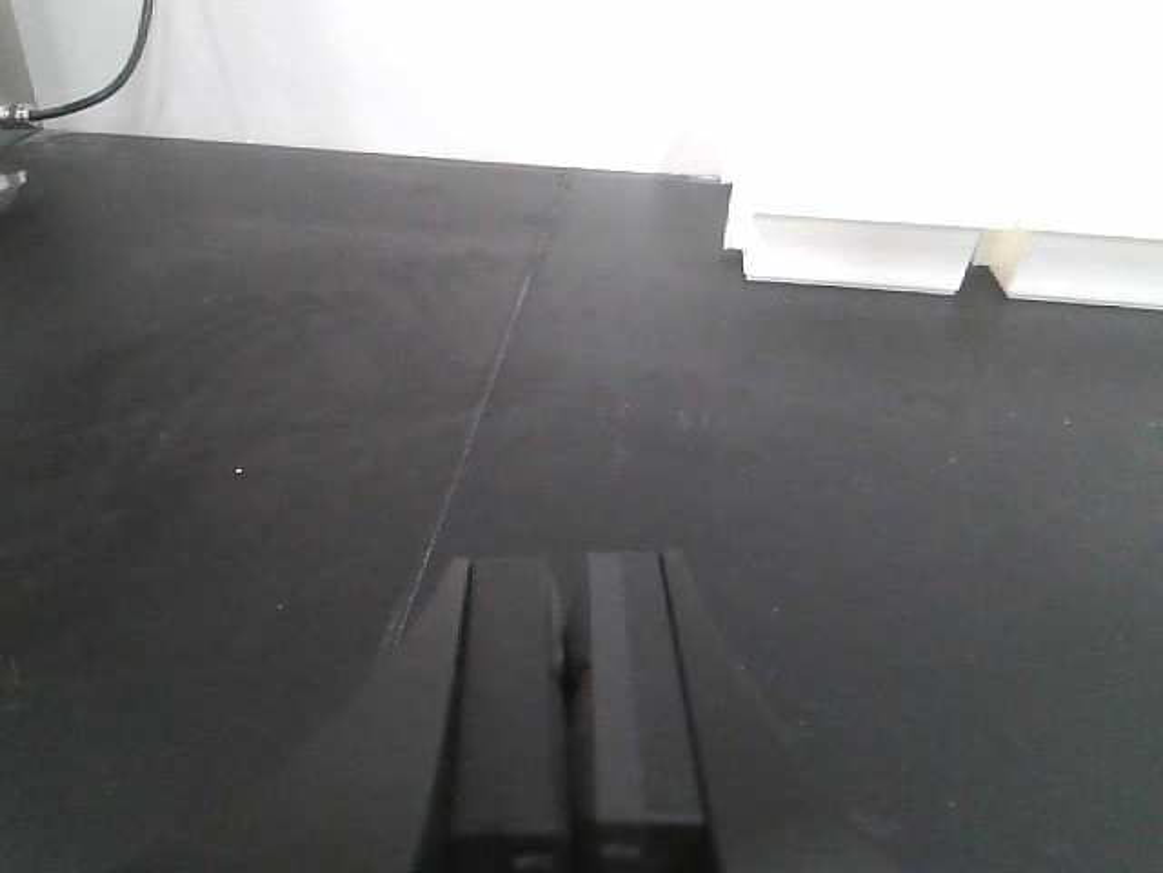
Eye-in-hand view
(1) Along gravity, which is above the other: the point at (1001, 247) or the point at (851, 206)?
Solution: the point at (851, 206)
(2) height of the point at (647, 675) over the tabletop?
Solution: 0.171 m
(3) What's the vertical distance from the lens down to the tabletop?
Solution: 0.239 m
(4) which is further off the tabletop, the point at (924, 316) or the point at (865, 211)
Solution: the point at (865, 211)
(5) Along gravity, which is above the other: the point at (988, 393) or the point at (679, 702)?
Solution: the point at (679, 702)
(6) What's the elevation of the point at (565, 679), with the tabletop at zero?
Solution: 0.167 m
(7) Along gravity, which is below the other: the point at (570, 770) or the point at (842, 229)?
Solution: the point at (842, 229)
